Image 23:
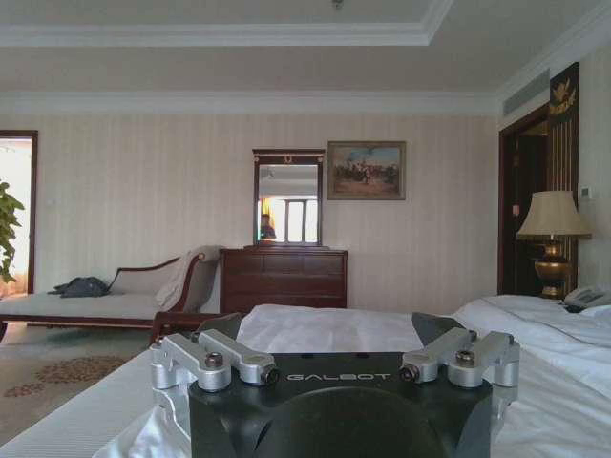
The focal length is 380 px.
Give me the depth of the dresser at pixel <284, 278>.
I'd estimate 3.41 m.
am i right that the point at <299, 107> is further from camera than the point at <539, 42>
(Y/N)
Y
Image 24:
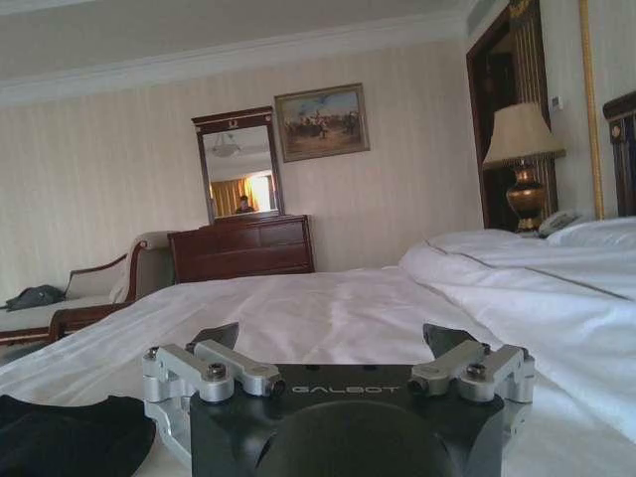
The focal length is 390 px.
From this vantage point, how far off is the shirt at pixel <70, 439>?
Looks like 0.37 m.
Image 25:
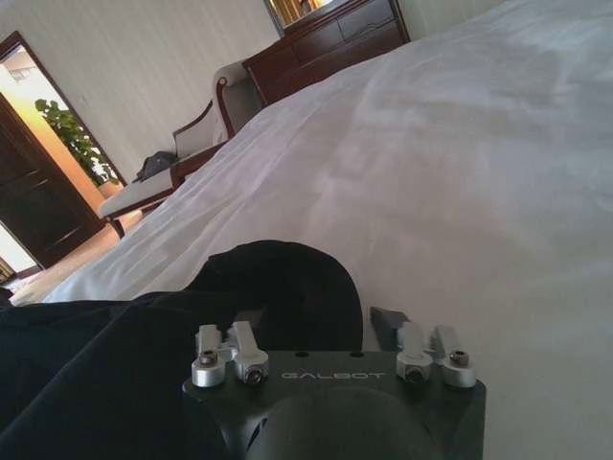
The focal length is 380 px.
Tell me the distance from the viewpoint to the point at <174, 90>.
It's roughly 3.52 m from the lens.
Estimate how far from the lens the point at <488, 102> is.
Close to 0.41 m.
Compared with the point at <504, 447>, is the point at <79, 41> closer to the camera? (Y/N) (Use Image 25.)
N
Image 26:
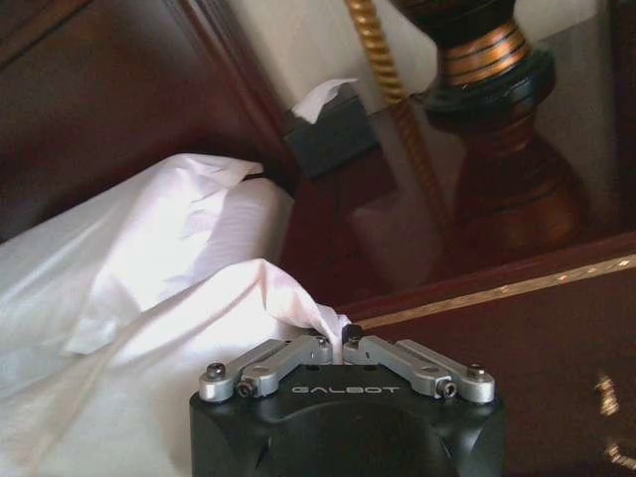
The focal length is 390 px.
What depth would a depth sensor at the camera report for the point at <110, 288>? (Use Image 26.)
It's 0.49 m away.
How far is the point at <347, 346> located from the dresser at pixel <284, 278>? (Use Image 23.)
Just about 2.21 m.
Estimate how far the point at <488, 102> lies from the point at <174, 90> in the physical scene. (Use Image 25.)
Close to 3.62 m.
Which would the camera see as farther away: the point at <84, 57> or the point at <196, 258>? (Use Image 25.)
That would be the point at <84, 57>.
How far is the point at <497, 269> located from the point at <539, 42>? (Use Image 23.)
Approximately 2.05 m.
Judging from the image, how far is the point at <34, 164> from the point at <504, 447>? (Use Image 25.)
Just about 5.20 m.
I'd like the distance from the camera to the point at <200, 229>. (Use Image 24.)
3.19 m or so.
